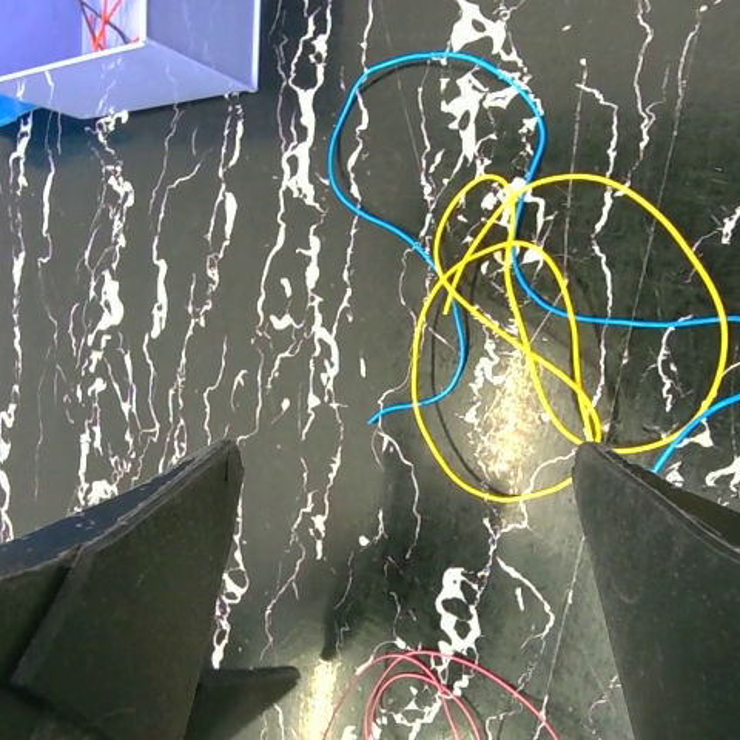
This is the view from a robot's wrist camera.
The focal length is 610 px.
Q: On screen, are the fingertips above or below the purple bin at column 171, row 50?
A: In the 2D image, the fingertips are below the purple bin at column 171, row 50.
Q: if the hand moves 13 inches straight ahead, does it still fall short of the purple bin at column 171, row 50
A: no
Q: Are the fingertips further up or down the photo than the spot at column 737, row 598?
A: In the photo, the fingertips appear further up.
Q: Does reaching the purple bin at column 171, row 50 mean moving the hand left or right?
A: Should be left.
